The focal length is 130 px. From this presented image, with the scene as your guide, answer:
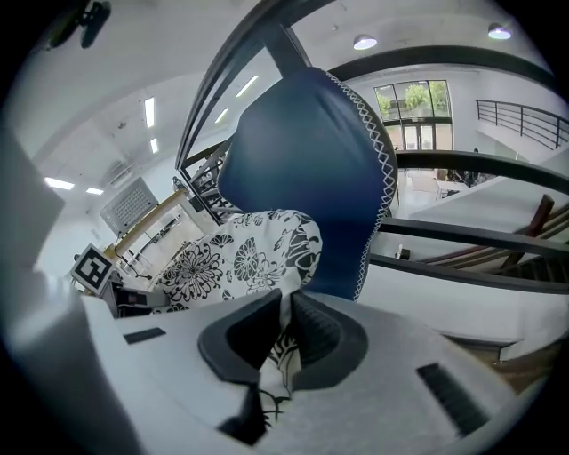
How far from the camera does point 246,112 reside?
286 millimetres

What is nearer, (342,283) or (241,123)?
(342,283)

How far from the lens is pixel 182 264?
9.70 inches

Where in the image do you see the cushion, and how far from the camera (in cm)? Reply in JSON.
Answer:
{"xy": [239, 253], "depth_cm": 23.7}

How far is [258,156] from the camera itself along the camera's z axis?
29.7 centimetres

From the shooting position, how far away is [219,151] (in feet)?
1.732

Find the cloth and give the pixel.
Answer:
(283, 337)

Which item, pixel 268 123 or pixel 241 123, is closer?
pixel 268 123

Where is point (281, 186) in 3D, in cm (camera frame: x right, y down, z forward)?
(-1.1, -8.2, 28.0)

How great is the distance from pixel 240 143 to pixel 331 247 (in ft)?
1.154

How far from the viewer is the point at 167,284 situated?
0.217m

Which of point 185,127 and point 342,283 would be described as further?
point 185,127

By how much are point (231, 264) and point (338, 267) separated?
8.08 inches

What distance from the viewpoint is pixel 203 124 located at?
49.3 cm

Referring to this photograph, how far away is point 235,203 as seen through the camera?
1.409 feet

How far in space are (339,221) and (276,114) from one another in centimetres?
23.2

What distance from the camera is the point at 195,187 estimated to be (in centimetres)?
118.6

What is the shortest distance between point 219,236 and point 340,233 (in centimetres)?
24.8

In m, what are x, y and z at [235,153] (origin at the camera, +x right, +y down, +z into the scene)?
(-0.149, -0.207, 0.351)
